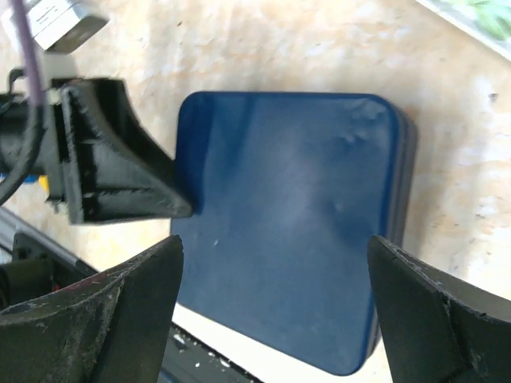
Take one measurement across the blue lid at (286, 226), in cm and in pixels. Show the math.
True size ≈ 18.4 cm
Edges: (275, 348), (300, 93)
Size in the image = √((300 - 275)² + (348 - 93)²) = 256 px
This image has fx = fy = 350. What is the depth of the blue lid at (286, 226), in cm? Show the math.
Depth = focal length × true size / size in the image = 350 × 18.4 / 256 = 25.2 cm
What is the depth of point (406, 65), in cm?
26.2
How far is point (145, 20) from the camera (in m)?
0.391
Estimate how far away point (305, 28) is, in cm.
29.9
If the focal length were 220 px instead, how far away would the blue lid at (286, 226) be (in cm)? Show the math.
Depth = focal length × true size / size in the image = 220 × 18.4 / 256 = 15.8 cm
